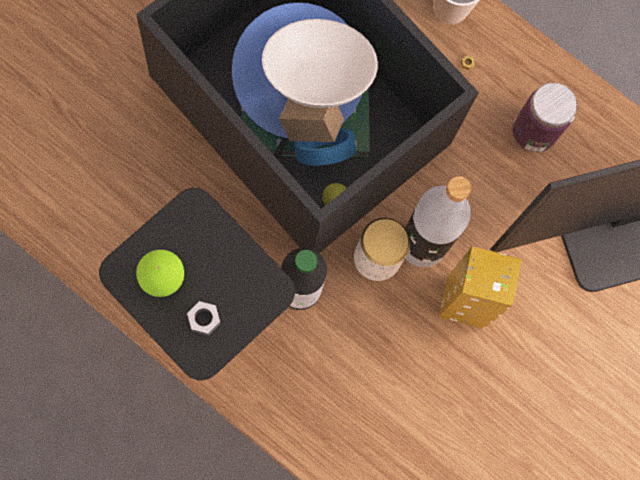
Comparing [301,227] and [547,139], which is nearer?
[301,227]

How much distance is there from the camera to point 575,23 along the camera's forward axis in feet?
8.575

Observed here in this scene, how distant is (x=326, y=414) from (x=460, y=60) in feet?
2.046

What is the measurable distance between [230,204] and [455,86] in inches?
15.82

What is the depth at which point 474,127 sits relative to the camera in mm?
1760

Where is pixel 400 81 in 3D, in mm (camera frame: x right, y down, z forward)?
(127, -250, 1708)

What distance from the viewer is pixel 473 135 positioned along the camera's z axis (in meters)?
1.757

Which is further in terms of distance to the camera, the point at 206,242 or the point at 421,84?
the point at 421,84

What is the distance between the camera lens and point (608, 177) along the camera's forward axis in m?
1.299

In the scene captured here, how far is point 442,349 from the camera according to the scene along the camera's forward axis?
166.5 cm

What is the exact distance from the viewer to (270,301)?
1.461 metres

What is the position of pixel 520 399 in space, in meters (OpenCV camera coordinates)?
(0.307, 0.244, 1.653)

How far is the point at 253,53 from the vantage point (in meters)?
1.646

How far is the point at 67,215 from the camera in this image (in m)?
1.679

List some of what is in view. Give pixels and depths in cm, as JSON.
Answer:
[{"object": "box", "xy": [480, 287], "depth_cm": 149.9}, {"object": "bowl", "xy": [319, 63], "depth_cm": 161.4}]

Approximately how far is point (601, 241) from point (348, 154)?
43.4 cm

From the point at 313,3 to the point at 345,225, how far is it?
39.6cm

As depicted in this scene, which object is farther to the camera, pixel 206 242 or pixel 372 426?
pixel 372 426
